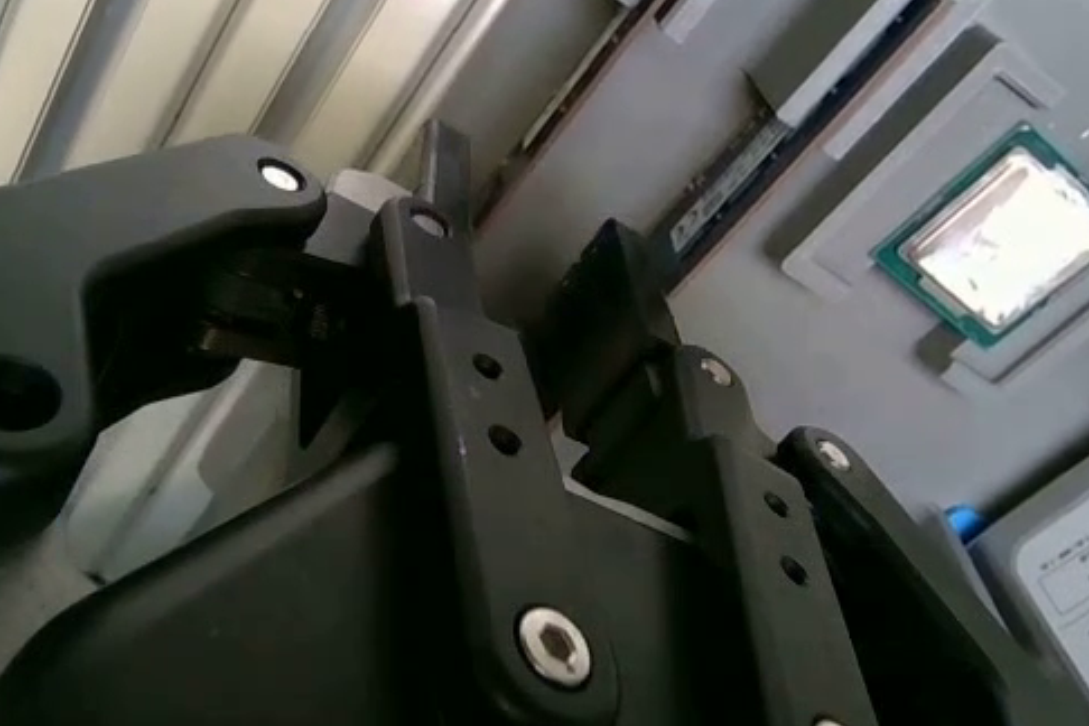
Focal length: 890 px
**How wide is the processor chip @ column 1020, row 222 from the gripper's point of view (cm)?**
3.7 centimeters.

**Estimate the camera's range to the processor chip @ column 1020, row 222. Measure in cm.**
17.2 centimeters.

